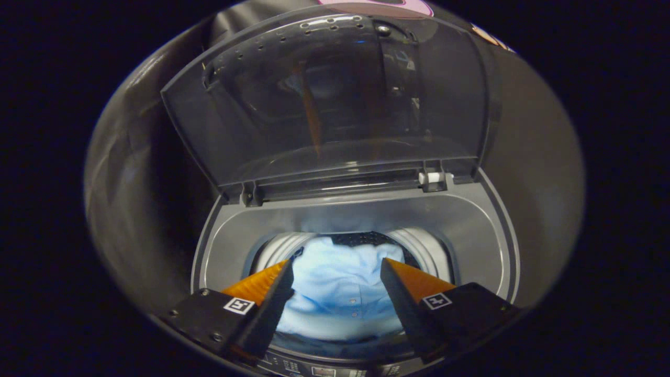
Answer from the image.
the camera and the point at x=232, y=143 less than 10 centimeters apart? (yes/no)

No

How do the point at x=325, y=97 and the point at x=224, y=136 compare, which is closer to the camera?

The point at x=325, y=97

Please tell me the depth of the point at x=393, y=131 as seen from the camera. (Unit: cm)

Roughly 16.9 centimeters

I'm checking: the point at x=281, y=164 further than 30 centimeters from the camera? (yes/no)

No

